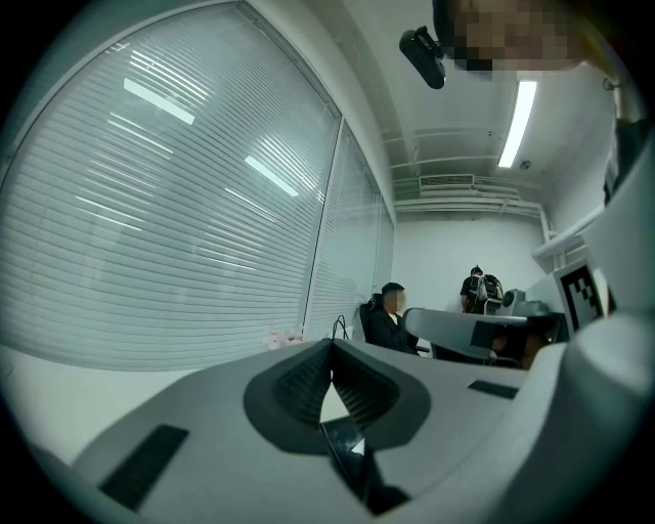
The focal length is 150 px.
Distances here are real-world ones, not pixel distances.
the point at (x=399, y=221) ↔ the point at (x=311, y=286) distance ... 266.2cm
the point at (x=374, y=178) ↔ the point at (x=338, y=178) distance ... 84.6cm
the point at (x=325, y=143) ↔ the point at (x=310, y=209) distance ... 46.7cm
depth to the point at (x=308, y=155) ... 66.3cm
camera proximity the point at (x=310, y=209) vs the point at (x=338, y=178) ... the point at (x=310, y=209)
